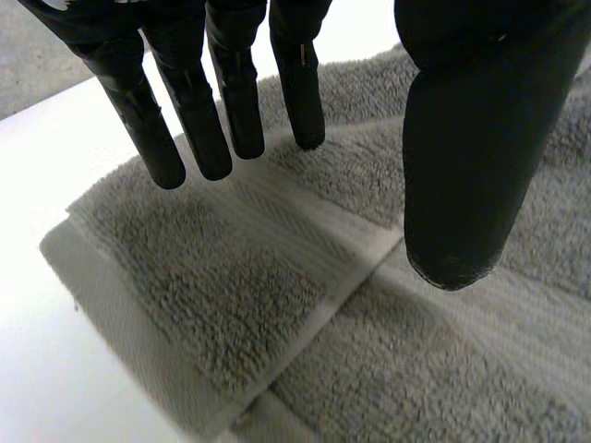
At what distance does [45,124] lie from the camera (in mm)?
467

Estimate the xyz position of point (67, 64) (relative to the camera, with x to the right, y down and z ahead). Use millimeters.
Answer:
(-335, -236, 527)

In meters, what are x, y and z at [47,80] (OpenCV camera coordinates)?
(-0.360, -0.209, 0.520)

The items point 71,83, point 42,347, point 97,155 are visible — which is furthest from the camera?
point 71,83

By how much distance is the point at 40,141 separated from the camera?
0.43 metres

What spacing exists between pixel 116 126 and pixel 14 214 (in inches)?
5.63

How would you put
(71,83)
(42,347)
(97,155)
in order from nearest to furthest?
1. (42,347)
2. (97,155)
3. (71,83)

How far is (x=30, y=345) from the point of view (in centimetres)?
22.5

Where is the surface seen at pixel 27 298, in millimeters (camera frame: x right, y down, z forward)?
(-191, 53, 254)

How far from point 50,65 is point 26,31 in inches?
1.79

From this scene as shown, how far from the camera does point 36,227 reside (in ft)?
1.02

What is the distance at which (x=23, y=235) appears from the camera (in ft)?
1.01

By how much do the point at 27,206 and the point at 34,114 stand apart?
0.771ft

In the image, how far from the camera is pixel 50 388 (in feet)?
0.64

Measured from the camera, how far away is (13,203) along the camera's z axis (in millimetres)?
346

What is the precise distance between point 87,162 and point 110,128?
0.06m

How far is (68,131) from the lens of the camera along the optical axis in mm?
436

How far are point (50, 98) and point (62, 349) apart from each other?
462mm

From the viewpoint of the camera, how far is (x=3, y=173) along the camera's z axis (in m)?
0.39

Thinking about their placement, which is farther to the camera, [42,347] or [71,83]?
[71,83]

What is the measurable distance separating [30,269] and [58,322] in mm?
72

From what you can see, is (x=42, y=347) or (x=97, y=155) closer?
(x=42, y=347)
